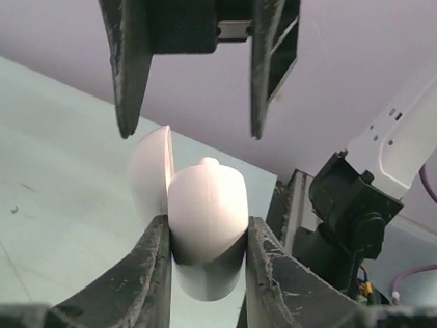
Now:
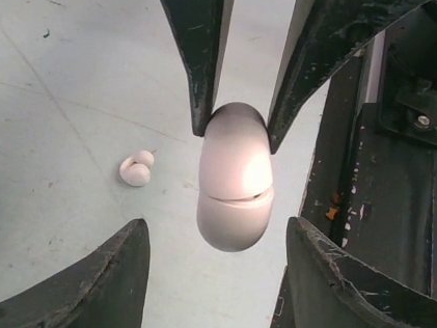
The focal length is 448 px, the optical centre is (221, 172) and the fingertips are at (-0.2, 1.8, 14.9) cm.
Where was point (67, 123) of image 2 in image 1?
[22, 286]
